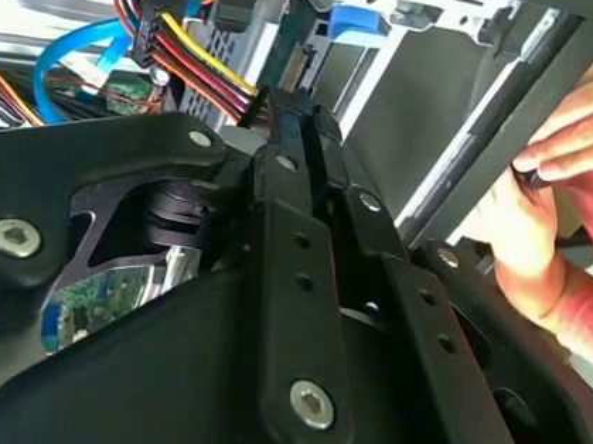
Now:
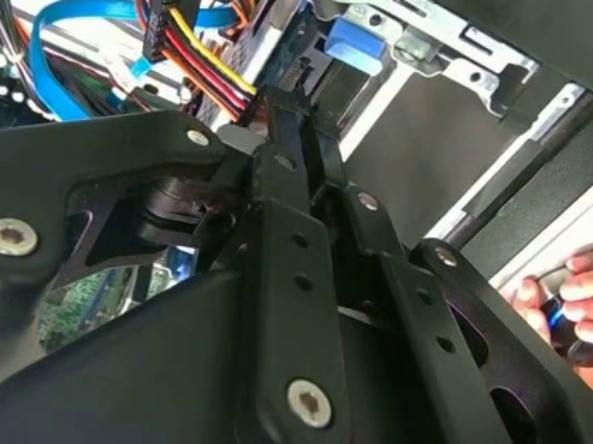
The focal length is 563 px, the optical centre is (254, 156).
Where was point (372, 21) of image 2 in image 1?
[369, 0]
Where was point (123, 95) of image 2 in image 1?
[95, 90]
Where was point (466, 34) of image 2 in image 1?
out of view
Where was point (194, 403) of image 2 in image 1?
on the gripper
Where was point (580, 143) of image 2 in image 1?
[564, 56]
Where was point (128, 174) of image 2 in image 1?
on the gripper
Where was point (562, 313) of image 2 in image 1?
hidden
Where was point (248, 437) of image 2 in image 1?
on the gripper
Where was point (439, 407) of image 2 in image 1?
on the gripper
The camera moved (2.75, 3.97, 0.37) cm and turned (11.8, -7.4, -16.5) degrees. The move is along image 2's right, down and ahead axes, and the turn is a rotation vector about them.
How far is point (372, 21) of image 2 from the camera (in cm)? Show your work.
Same point in image 1: (369, 0)
Lens distortion: small
Corrected for the turn = (369, 0) rotated by (-11.8, 7.4, 16.5) degrees = (466, 164)
Shift in y = 164 - 21 = 143 px
Pixels from centre = 164 - 156 = 8 px
Depth = (focal length · move down - pixels from centre · move ahead) / shift = (563 · 3.97 - 8 · 0.37) / 143 = (2235.11 - 2.96) / 143 = 2232.15 / 143 = 15.6 cm
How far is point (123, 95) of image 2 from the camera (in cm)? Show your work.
Same point in image 1: (95, 90)
Lens distortion: small
Corrected for the turn = (95, 90) rotated by (-11.8, 7.4, 16.5) degrees = (179, 174)
Shift in y = 174 - 95 = 79 px
Pixels from centre = 174 - 156 = 18 px
Depth = (focal length · move down - pixels from centre · move ahead) / shift = (563 · 3.97 - 18 · 0.37) / 79 = (2235.11 - 6.66) / 79 = 2228.45 / 79 = 28.2 cm
